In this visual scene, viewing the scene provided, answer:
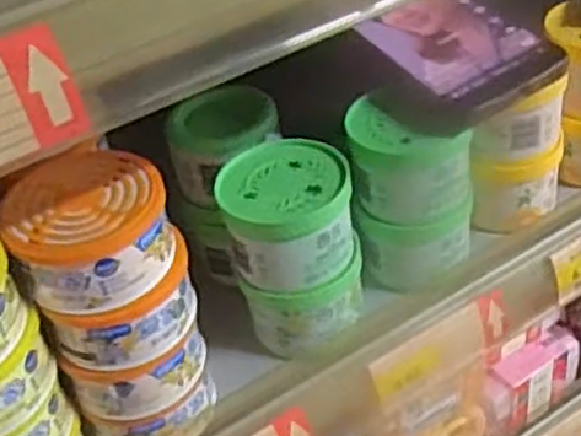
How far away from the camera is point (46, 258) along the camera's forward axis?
35.6 centimetres

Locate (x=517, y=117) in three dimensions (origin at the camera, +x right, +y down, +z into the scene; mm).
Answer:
(123, -55, 468)

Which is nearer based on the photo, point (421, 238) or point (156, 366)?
point (156, 366)

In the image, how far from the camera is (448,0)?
1.622 ft

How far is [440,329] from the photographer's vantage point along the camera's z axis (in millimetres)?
493

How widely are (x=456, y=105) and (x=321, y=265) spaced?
106mm

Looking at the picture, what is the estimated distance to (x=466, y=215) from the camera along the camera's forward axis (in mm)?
479

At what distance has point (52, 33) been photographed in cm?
28.2

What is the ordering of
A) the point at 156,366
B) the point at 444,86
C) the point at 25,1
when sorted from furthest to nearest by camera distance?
the point at 444,86 > the point at 156,366 > the point at 25,1

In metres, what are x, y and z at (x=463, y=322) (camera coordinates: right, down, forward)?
(0.099, 0.060, 0.498)

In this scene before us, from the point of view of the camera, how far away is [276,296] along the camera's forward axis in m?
0.447

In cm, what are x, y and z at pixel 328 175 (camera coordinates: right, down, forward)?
(1.9, -2.1, 42.8)

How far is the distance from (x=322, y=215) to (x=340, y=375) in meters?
0.104

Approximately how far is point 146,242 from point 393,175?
0.144m

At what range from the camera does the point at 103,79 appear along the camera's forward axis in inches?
11.50

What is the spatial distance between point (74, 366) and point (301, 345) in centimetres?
12.0

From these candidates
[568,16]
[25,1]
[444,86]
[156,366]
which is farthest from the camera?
[568,16]

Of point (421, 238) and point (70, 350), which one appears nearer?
point (70, 350)

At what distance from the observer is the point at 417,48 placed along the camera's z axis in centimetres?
47.3

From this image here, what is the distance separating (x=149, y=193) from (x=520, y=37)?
0.724ft

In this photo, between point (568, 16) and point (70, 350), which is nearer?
point (70, 350)

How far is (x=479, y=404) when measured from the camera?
0.600 meters

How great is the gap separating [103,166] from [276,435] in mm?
171
